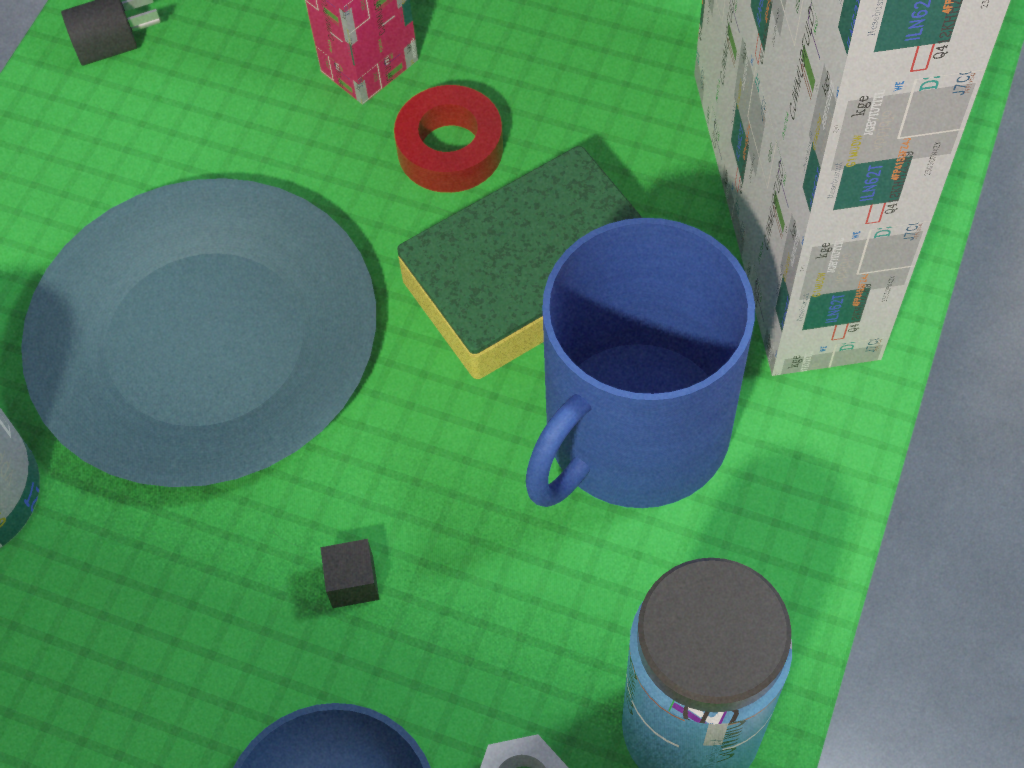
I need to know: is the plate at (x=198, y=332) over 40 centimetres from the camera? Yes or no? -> yes
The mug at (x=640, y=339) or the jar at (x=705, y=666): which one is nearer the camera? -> the jar
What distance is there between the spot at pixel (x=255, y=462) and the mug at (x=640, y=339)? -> about 20.0 centimetres
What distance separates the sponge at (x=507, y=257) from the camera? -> about 78.2 centimetres
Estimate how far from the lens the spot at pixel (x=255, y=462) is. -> about 75.2 centimetres
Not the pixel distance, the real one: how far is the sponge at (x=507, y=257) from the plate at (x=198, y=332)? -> about 16.4 centimetres
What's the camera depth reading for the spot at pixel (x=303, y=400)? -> about 77.3 centimetres
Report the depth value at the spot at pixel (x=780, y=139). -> about 68.8 centimetres
